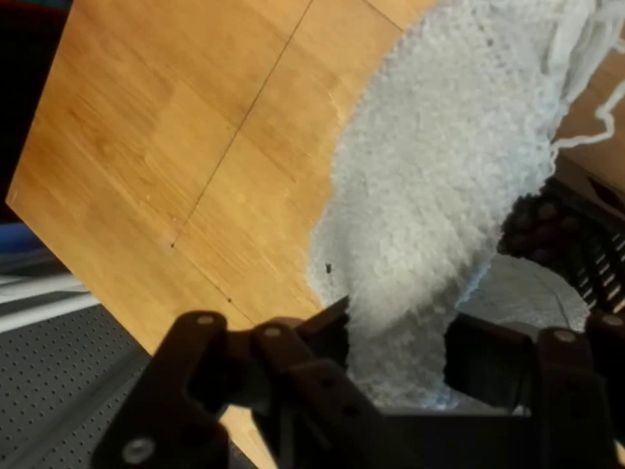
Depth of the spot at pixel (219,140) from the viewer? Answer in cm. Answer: Roughly 45.7 centimetres.
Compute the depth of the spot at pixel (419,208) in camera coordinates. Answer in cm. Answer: Roughly 13.4 centimetres.
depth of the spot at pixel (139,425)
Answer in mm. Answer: Roughly 86 millimetres.
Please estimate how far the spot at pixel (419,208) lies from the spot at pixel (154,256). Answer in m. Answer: Roughly 0.453 metres.
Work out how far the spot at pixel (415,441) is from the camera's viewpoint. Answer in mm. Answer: Roughly 77 millimetres.
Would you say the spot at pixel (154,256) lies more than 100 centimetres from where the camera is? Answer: No.
